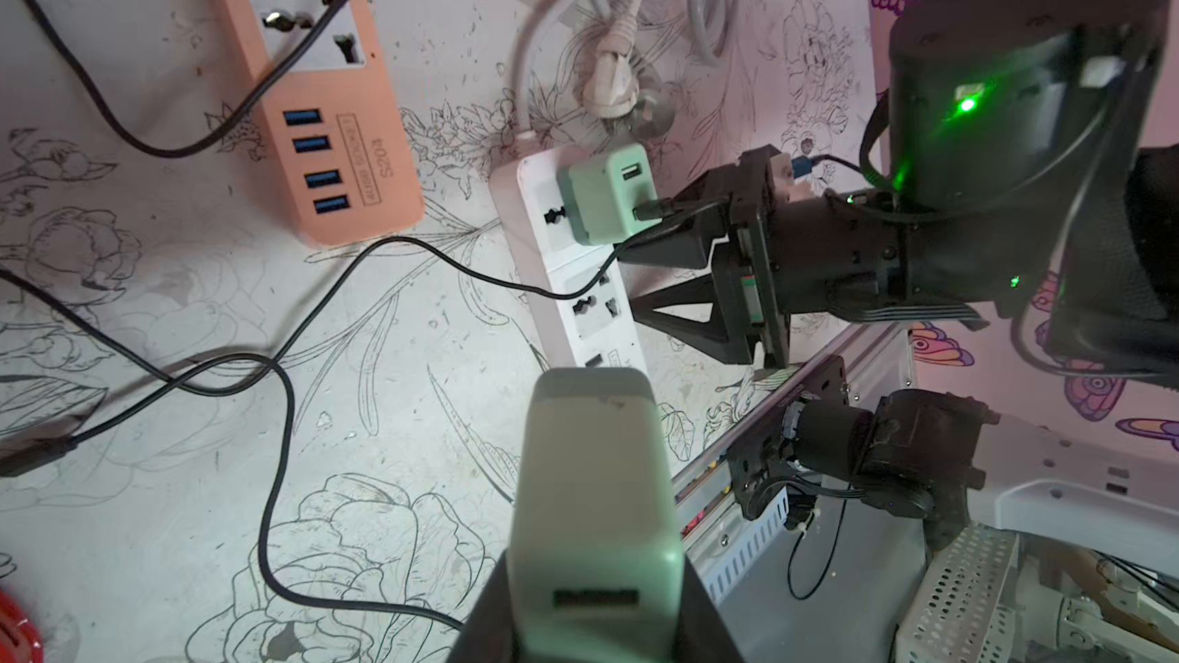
**Question:** Would the green adapter near [607, 184] make it through a 2 centimetres-wide passage? Yes or no?
**Answer:** no

**Question:** Depth of the green adapter near [607, 184] from the viewer in centimetres?
**Answer:** 23.6

**Question:** So how far is the white power strip near [585, 330] from the green adapter near [607, 184] in centimetres?
**Answer:** 7.9

**Question:** Estimate the distance between the camera and the white power strip near [585, 330]. I need it in centimetres.
**Answer:** 26.9

